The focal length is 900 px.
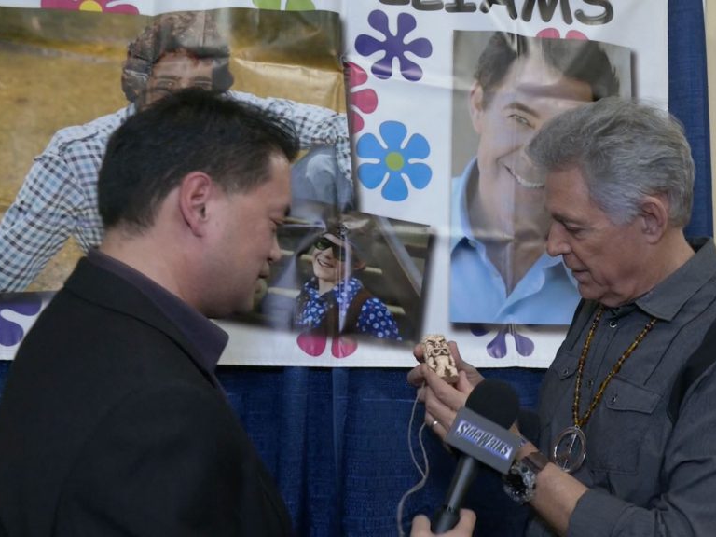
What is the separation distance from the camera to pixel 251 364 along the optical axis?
187 cm

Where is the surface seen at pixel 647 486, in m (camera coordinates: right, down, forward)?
(0.41, 0.31, 1.25)

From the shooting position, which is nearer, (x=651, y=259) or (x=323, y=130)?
(x=651, y=259)

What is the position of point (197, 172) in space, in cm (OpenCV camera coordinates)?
(-18, -11, 101)

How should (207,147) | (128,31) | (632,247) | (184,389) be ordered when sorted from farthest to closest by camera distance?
(128,31) → (632,247) → (207,147) → (184,389)

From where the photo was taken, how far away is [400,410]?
1974 mm

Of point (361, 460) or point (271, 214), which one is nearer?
point (271, 214)

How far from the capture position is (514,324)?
2034 millimetres

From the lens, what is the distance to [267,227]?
107cm

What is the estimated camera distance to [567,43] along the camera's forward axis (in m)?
2.08

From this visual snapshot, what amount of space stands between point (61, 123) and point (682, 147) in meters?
1.20

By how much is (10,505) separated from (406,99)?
1.32 meters

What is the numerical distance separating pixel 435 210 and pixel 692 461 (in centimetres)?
94

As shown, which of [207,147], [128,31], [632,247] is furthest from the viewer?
[128,31]

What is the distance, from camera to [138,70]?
6.10ft

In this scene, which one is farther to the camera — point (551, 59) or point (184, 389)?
point (551, 59)

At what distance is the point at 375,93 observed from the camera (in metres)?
1.96

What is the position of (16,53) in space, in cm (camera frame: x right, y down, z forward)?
(-68, -43, 182)

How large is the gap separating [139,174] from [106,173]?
2.1 inches

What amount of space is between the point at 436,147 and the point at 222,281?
1.04m

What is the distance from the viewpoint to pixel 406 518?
1.98 m

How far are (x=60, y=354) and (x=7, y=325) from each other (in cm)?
96

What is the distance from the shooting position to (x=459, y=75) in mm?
2016
